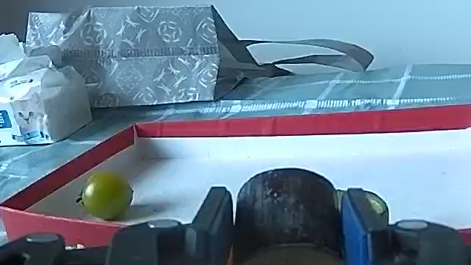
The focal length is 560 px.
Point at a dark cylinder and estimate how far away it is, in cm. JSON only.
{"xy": [286, 254], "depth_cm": 11.4}
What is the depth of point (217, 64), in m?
0.661
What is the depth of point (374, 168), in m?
0.396
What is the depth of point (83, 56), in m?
0.686
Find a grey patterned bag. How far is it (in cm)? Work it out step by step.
Position in the image: (133, 56)
Opposite edges: (198, 6), (200, 100)
Apparent size = √((200 - 198)² + (100 - 6)²) = 94 px
Actual size ≈ 11.2 cm
Distance from the camera = focal length · actual size / apparent size = 560 · 11.2 / 94 = 66.7 cm
